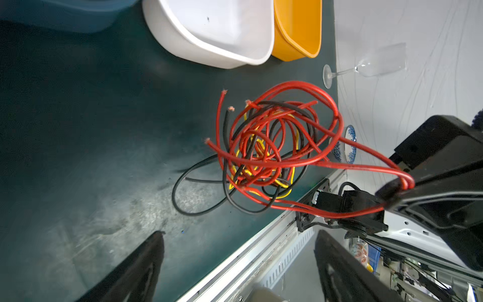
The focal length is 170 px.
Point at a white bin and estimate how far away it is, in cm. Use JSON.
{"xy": [213, 33], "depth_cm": 24.5}
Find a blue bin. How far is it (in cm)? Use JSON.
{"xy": [78, 16], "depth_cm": 11.5}
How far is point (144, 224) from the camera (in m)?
0.189
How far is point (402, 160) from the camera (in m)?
0.174
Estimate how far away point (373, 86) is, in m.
0.568
